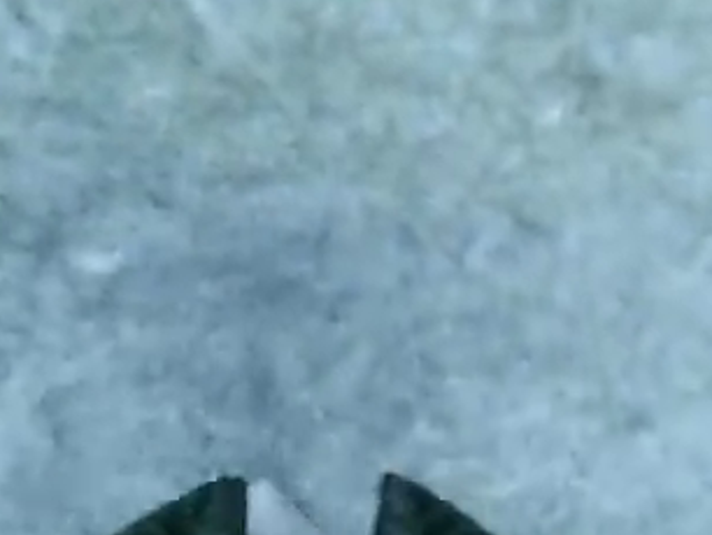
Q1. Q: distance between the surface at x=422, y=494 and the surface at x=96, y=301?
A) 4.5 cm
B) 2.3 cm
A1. A

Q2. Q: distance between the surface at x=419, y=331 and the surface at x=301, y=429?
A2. 1.9 cm

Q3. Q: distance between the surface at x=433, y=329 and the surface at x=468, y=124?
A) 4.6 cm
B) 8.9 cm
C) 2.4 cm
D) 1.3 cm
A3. C

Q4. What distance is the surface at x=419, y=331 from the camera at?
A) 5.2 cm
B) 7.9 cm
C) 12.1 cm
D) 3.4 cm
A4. C

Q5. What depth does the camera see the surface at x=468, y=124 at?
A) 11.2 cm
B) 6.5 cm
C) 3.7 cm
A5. A

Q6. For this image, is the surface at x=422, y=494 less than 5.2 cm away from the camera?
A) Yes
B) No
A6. B

